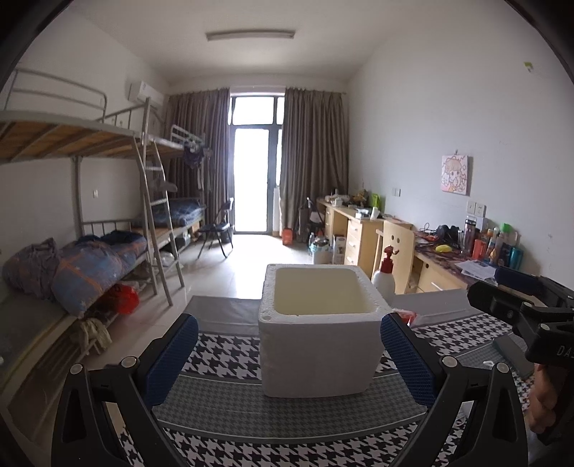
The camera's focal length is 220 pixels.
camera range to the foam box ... 25 cm
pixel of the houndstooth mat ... (222, 350)
